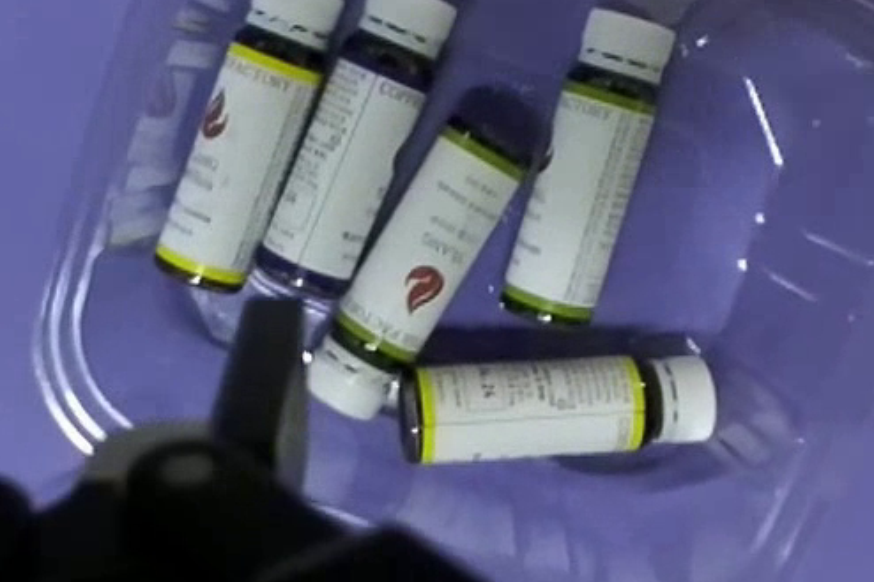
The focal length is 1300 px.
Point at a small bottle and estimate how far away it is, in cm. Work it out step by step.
Location: (611, 402)
Edge pixels: (398, 416), (715, 398)
Span in the image = sqrt((715 - 398)^2 + (416 - 398)^2) = 318 px
Real span: about 8.4 cm
Distance = focal length * real span / span in the image = 1300 * 8.4 / 318 = 34.3 cm
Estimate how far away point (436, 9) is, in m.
0.32
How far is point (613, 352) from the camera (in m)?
0.34
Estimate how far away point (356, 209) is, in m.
0.32
